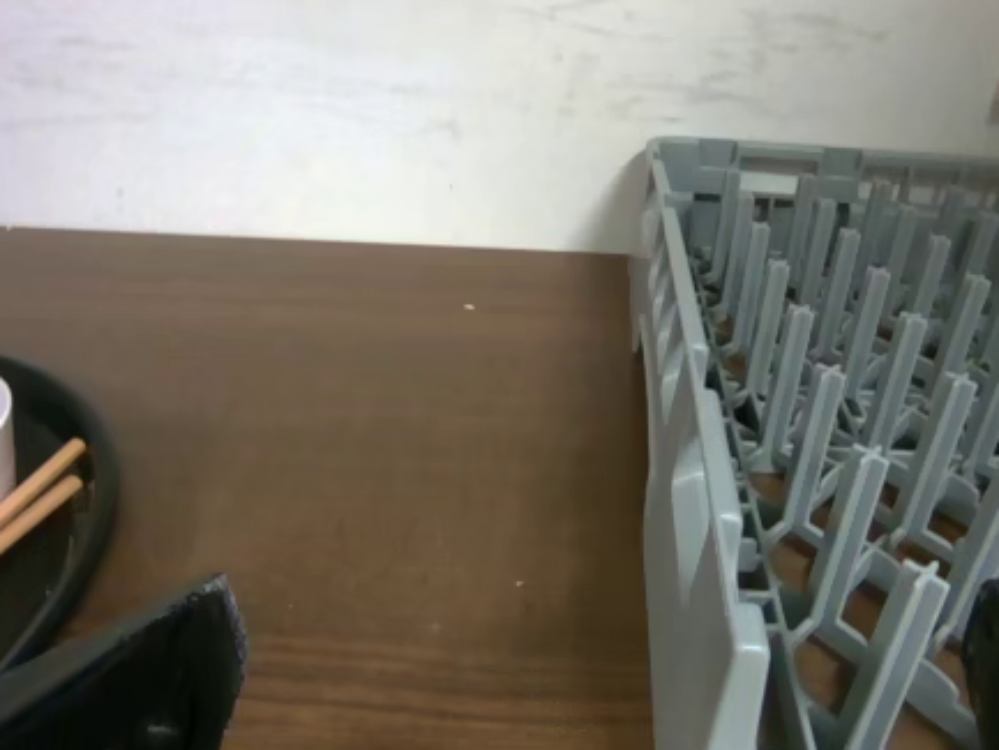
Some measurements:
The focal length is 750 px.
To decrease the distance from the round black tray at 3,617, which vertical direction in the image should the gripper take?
down

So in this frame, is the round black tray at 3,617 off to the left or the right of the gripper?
left

